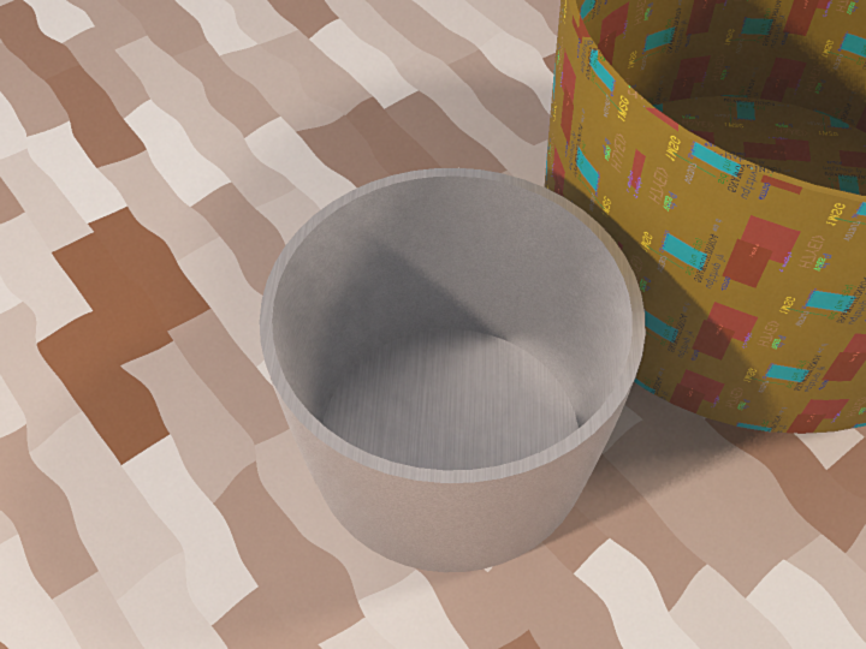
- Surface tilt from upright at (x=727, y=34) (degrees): 2°
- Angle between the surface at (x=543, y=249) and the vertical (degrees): 3°
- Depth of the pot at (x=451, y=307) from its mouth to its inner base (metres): 0.11 meters
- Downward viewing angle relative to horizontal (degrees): 55°
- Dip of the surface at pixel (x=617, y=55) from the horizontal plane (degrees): 88°
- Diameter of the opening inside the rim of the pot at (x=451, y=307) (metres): 0.14 meters
